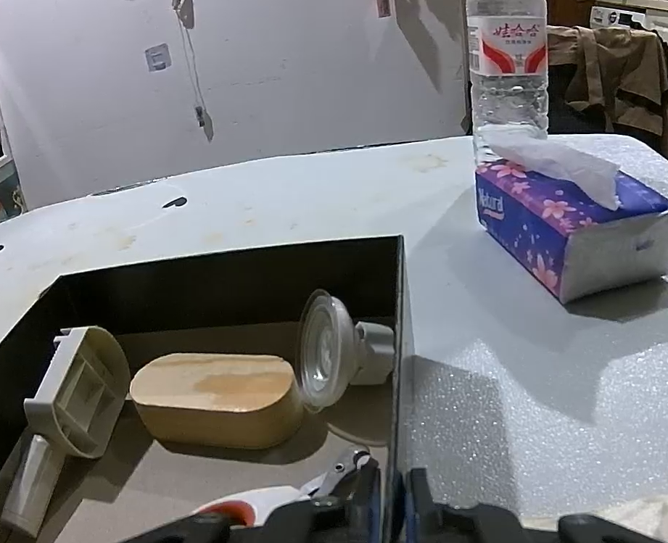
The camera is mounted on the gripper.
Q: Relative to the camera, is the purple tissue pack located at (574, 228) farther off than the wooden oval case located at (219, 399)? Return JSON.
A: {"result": true}
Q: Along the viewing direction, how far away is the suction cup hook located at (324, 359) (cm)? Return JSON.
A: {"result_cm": 24.6}
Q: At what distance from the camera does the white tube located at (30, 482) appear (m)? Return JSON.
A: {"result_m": 0.202}
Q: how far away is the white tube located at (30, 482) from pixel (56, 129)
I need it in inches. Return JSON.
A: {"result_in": 47.2}
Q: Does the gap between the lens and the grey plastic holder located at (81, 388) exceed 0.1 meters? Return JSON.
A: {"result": true}
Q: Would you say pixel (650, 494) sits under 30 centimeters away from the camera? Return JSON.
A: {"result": true}
